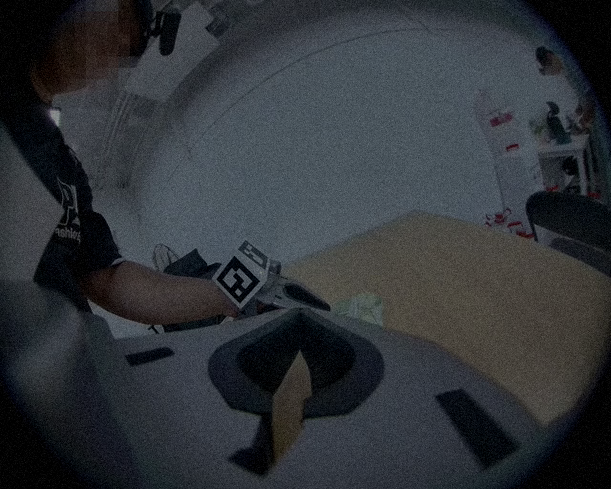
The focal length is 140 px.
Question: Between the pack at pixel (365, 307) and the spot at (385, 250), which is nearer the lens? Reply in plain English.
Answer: The pack at pixel (365, 307) is nearer the lens.

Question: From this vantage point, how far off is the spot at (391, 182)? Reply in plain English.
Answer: The depth is 0.809 m.

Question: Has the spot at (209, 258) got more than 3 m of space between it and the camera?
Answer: No

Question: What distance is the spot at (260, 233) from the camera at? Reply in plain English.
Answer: The spot at (260, 233) sits about 1.130 m away.

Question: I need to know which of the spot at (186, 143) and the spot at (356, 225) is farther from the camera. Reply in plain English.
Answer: The more distant is the spot at (186, 143).

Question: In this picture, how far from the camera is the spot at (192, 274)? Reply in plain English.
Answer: Estimated at 0.858 m.

